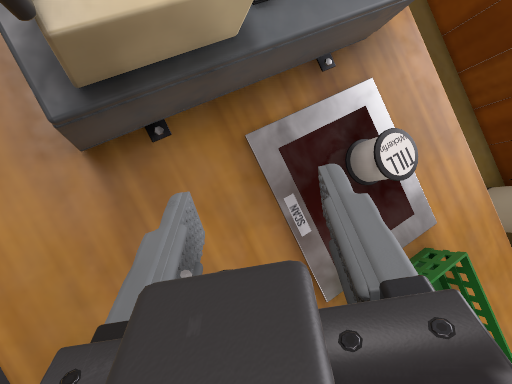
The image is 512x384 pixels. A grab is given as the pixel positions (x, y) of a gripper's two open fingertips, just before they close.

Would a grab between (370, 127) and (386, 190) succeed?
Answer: Yes

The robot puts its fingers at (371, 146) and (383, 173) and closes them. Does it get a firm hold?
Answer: No

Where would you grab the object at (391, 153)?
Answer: [[370, 126], [386, 191]]

